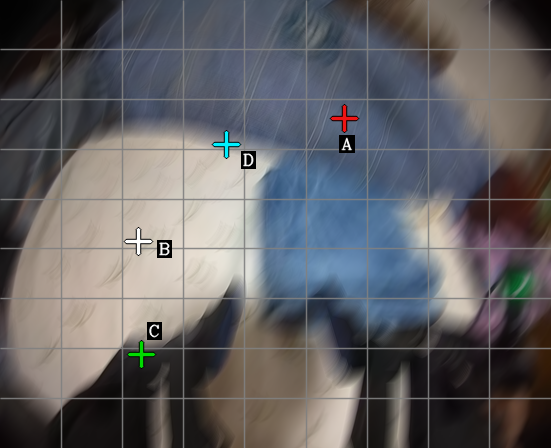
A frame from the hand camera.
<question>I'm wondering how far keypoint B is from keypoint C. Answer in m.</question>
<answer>0.158 m.</answer>
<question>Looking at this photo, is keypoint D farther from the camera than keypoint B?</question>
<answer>Yes.</answer>
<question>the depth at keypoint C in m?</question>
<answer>0.062 m.</answer>
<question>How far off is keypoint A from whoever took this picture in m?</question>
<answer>0.430 m.</answer>
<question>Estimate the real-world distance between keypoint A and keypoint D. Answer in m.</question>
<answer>0.283 m.</answer>
